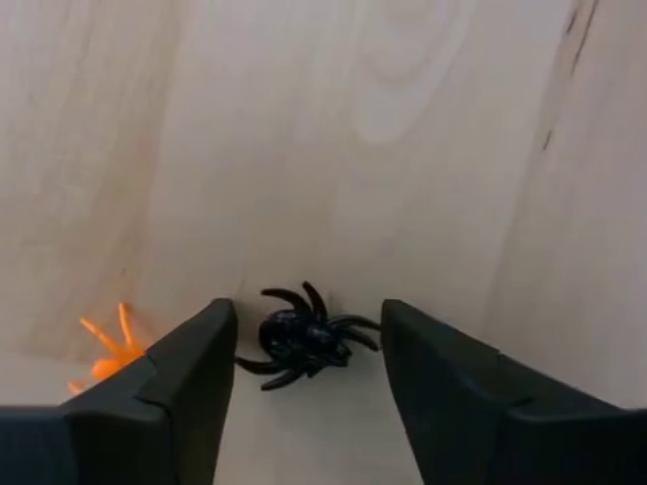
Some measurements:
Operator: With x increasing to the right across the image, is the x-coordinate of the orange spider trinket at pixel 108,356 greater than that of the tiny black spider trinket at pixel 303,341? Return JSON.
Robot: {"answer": "no"}
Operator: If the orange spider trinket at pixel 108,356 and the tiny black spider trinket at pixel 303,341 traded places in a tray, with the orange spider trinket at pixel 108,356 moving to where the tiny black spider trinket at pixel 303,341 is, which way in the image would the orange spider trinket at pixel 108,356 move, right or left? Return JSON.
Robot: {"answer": "right"}
